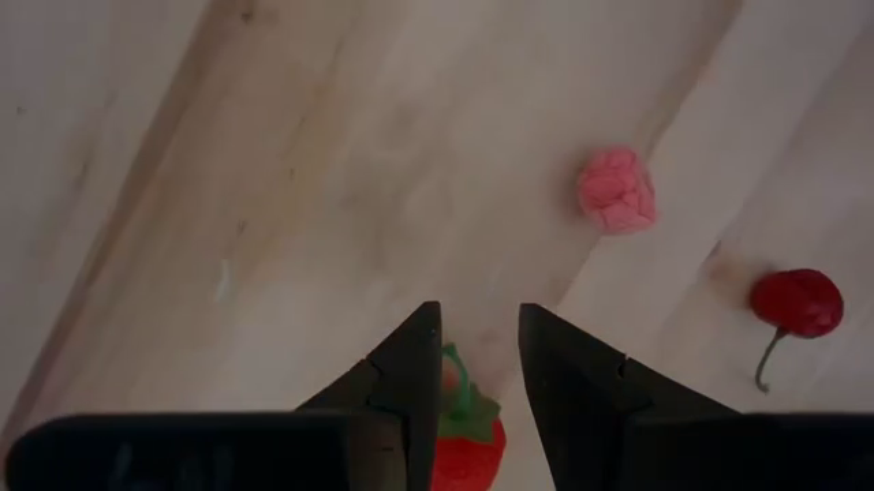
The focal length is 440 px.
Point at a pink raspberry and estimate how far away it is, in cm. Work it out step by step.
Location: (616, 190)
Edge pixels: (609, 148), (620, 233)
Size in the image = √((620 - 609)² + (233 - 148)²) = 86 px
Real size ≈ 3.0 cm
Depth = focal length · real size / size in the image = 440 · 3.0 / 86 = 15.3 cm
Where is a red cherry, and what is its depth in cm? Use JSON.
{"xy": [796, 303], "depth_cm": 16.9}
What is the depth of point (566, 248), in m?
0.167
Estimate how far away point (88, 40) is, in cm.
11.6
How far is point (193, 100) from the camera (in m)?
0.125
